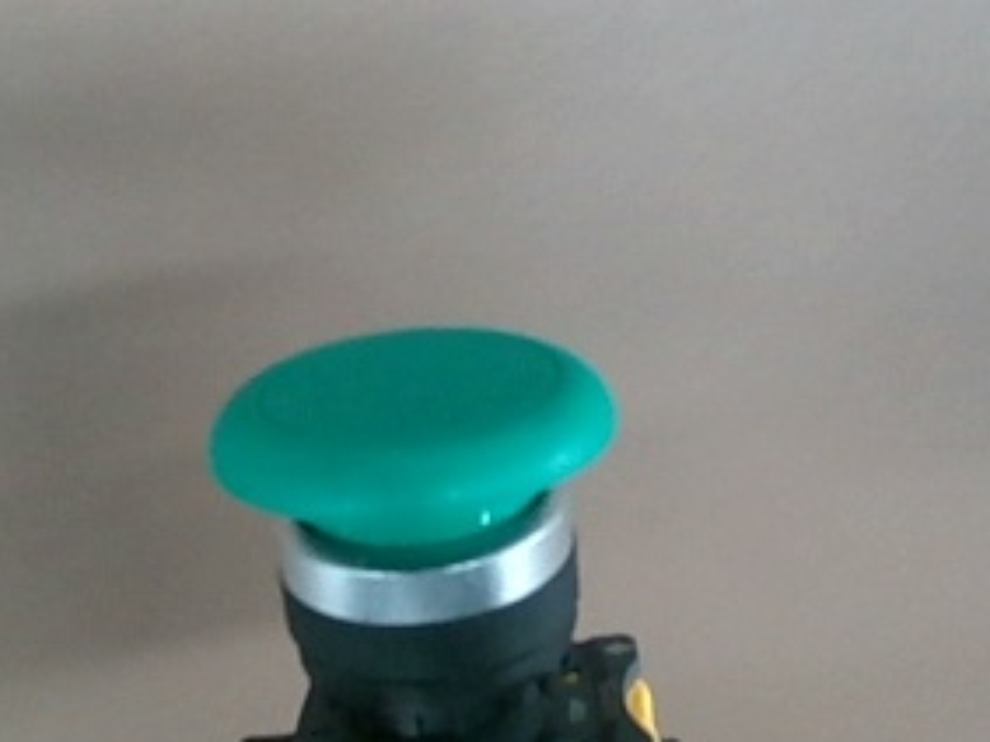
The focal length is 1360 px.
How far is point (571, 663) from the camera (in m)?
0.153
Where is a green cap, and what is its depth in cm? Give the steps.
Position in the image: (407, 446)
Edge pixels: (211, 446), (606, 446)
Size in the image = 606 − 211 = 395 px
Real size ≈ 3.8 cm
Distance = focal length × real size / size in the image = 1360 × 3.8 / 395 = 13.1 cm
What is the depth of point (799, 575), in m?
0.326
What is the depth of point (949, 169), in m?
0.304
